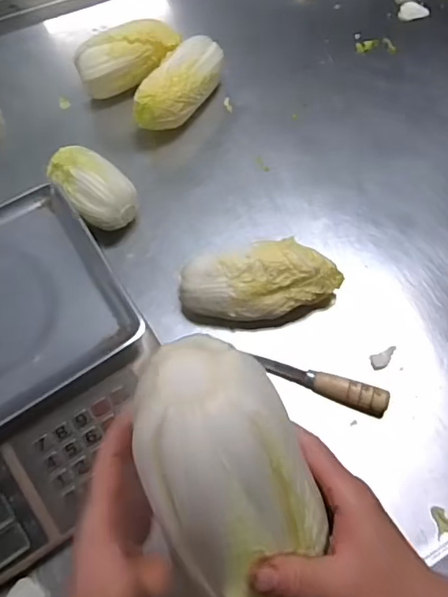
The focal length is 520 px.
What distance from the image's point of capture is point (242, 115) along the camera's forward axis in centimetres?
80.1

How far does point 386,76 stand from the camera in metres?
0.827

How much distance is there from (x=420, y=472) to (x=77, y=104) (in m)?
0.711

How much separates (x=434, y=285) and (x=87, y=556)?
0.516 m

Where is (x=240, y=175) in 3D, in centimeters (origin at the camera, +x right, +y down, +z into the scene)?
(2.4, -18.5, 75.8)

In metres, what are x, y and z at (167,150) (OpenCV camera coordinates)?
(-0.088, -0.233, 0.790)

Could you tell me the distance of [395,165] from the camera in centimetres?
75.8

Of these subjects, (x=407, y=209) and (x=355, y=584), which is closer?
(x=355, y=584)

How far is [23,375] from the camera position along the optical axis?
55.8cm

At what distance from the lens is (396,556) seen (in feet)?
1.068

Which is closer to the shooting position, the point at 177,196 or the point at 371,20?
the point at 177,196

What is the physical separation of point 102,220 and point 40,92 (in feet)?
1.055

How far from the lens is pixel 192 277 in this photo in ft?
2.077

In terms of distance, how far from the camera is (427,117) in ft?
2.609

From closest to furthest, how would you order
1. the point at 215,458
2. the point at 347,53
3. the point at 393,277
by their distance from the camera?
the point at 215,458 → the point at 393,277 → the point at 347,53

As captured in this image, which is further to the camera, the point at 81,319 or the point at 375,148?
the point at 375,148

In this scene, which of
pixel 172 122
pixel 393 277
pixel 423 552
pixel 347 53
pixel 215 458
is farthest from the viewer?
pixel 347 53

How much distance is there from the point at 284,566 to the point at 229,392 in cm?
9.4

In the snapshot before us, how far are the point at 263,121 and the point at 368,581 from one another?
0.647m

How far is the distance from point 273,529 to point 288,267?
1.141 feet

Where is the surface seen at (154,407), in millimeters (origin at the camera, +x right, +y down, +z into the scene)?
(-35, 52, 284)

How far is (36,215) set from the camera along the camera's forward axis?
61.6 centimetres

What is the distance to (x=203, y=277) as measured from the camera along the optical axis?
62.7cm
